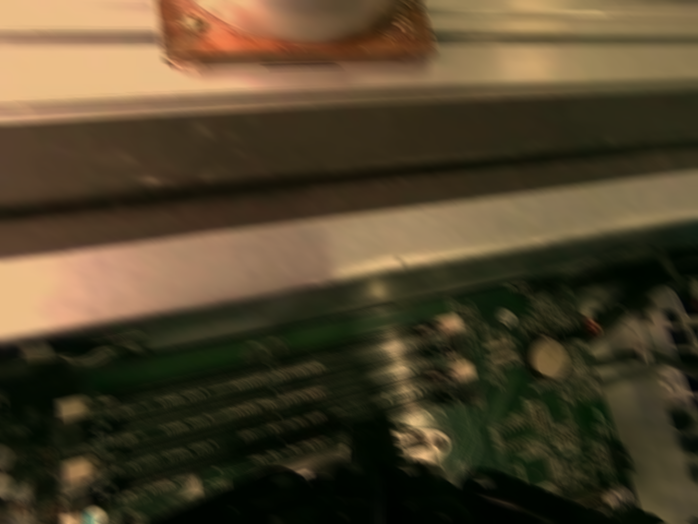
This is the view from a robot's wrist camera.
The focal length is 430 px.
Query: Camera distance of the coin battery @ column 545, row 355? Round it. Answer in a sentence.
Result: The distance from the camera to the coin battery @ column 545, row 355 is 21 centimeters.
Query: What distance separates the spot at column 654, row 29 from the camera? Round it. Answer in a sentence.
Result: Along the camera's viewing axis, the spot at column 654, row 29 is 33 centimeters out.
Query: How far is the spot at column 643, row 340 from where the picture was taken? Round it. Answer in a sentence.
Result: The spot at column 643, row 340 is at a depth of 25 centimeters.
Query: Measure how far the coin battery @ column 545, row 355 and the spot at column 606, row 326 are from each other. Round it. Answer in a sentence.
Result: Taking depth into account, the coin battery @ column 545, row 355 and the spot at column 606, row 326 are 6 centimeters apart.
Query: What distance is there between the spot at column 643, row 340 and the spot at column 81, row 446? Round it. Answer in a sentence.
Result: Between the spot at column 643, row 340 and the spot at column 81, row 446, the distance is 29 centimeters.
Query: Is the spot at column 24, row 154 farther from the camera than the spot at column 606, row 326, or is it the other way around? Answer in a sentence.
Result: Of the spot at column 24, row 154 and the spot at column 606, row 326, the more distant from the viewpoint is the spot at column 606, row 326.
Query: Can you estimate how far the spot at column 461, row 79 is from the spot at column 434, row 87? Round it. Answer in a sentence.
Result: In the real scene, the spot at column 434, row 87 and the spot at column 461, row 79 are separated by 2 centimeters, point to point.
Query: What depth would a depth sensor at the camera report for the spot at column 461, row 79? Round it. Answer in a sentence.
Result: The spot at column 461, row 79 appears at a camera distance of 27 centimeters.
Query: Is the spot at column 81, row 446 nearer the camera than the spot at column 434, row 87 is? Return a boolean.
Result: true
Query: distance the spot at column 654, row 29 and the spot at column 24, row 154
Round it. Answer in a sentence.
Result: A straight line from the spot at column 654, row 29 to the spot at column 24, row 154 would be 43 centimeters long.
